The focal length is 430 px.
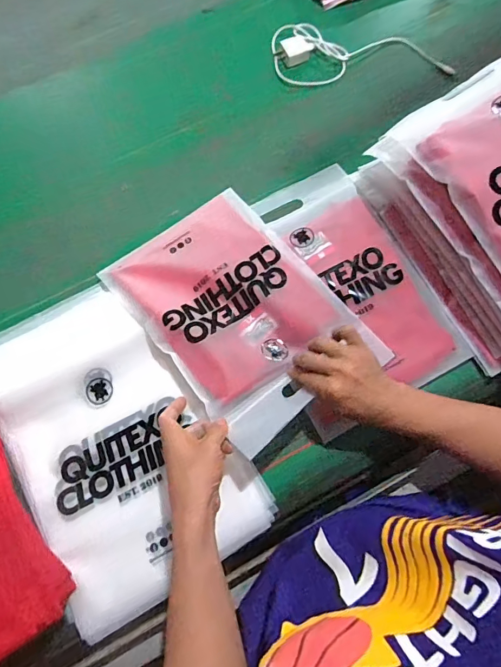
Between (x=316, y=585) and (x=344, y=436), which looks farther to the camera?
(x=344, y=436)

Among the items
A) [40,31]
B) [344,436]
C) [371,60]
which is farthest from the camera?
[40,31]

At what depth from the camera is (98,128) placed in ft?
2.85

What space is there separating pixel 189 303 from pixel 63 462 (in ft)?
0.88

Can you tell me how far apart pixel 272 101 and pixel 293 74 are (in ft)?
0.18

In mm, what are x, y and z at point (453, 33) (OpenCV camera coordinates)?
(366, -541, 765)

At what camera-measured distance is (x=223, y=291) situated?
23.78 inches

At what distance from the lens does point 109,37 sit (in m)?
0.94

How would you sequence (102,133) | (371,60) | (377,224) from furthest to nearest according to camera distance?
(102,133), (371,60), (377,224)

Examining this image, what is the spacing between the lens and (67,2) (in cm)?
97.6

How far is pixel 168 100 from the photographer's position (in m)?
0.87

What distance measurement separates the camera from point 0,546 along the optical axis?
47.2 cm

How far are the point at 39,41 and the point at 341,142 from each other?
2.571 feet

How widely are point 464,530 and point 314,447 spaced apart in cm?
27.6

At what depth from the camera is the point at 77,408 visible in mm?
591

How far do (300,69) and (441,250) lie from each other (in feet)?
1.41

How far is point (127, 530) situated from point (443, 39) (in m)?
0.96

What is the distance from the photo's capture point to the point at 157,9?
0.94 meters

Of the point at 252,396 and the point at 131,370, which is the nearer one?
the point at 252,396

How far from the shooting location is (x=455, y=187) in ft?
1.68

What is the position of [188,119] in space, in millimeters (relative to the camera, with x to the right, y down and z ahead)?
(-123, -428, 854)

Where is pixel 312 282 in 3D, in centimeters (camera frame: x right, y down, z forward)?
(8.6, -7.1, 60.0)

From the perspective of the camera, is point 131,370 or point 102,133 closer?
point 131,370
